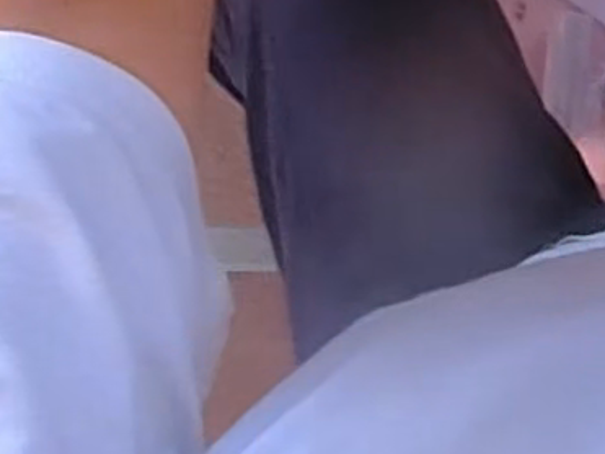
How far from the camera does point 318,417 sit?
0.24 meters

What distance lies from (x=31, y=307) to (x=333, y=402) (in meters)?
0.07

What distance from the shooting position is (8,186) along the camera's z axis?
0.807 feet

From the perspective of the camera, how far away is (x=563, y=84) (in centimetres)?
85.1

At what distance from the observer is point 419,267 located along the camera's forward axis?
1.743 ft

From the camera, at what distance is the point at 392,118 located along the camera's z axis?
0.52m

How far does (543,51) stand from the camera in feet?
2.78

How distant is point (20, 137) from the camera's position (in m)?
0.25

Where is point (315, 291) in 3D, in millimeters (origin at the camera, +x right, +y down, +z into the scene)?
(8, 32, 528)

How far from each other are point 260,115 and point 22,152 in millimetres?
263

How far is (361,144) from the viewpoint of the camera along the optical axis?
514mm

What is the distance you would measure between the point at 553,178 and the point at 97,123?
1.110 ft

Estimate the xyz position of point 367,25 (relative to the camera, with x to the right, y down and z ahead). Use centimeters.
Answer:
(3.2, -9.7, 50.3)

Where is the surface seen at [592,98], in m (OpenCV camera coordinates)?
(0.246, -0.110, 0.856)

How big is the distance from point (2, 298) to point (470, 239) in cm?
34.1

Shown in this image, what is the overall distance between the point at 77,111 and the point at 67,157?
1.5cm

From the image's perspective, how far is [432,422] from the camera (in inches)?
9.50
